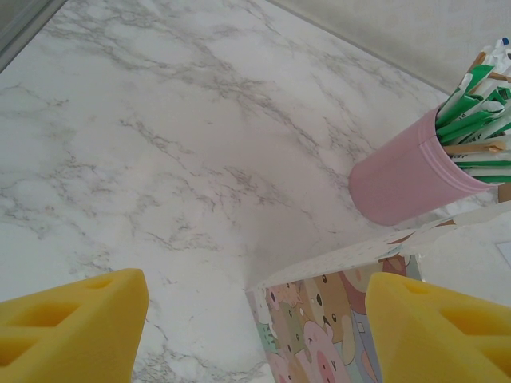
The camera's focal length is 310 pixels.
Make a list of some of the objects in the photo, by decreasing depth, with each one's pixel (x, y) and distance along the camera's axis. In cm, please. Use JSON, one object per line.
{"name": "pink cup", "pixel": [411, 175], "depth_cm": 34.5}
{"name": "green and white packet", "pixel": [465, 158], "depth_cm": 28.7}
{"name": "green and white packet", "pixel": [453, 133], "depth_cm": 28.5}
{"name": "green and white packet", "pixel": [490, 171], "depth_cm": 28.0}
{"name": "green and white packet", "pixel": [497, 127], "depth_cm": 25.8}
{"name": "wooden stick", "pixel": [497, 146], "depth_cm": 24.6}
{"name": "cartoon animal print box", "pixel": [317, 329], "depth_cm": 20.9}

